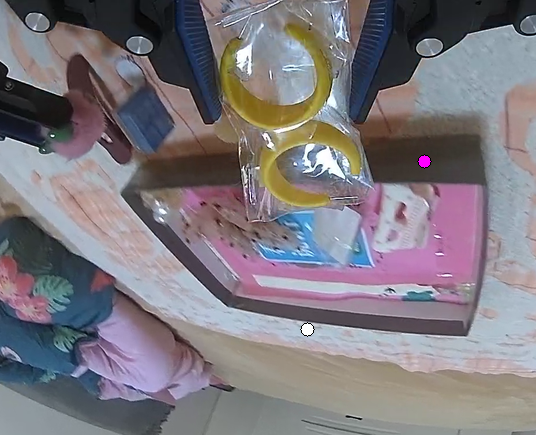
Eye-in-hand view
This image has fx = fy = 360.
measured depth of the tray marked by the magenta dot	18.4 centimeters.
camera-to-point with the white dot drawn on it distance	51.9 centimeters.
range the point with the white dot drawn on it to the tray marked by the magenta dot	39.2 centimeters.
